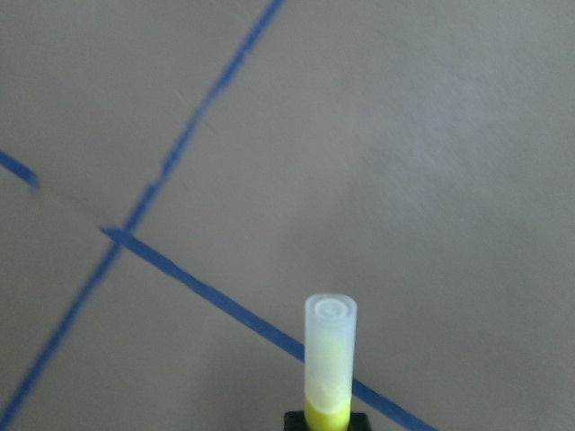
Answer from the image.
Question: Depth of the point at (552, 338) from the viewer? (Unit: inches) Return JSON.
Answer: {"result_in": 10.9}

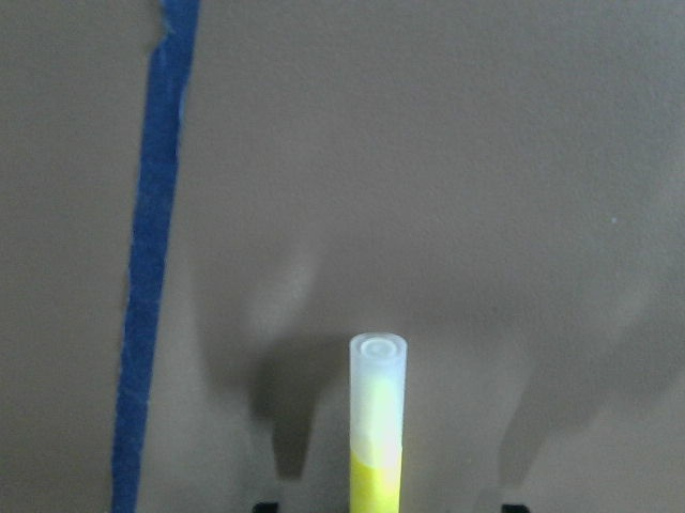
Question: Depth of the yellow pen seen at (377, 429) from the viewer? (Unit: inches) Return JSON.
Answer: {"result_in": 5.6}

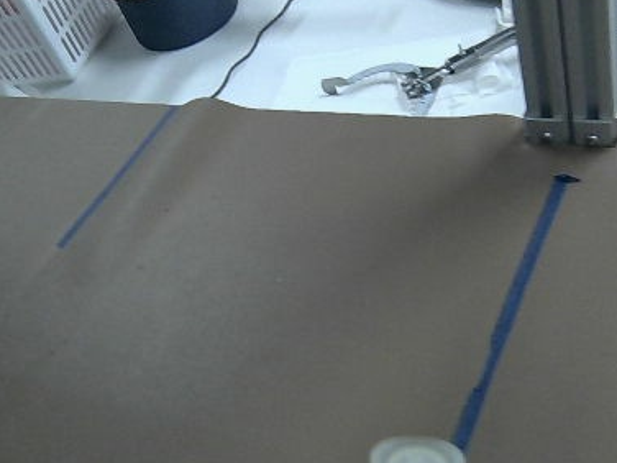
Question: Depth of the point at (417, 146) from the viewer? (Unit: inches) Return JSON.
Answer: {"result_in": 23.6}

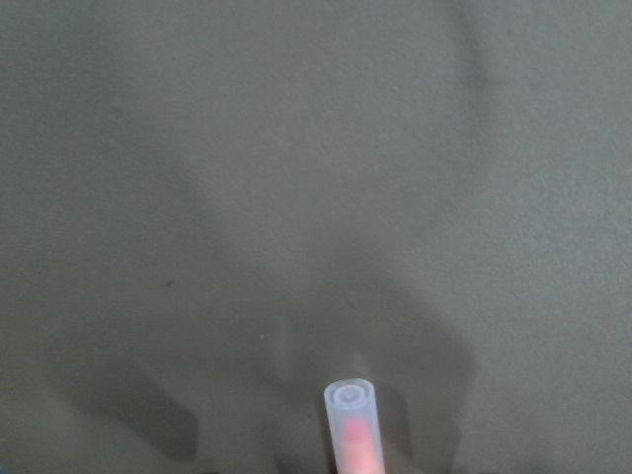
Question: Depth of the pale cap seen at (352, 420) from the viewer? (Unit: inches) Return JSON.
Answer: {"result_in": 5.3}

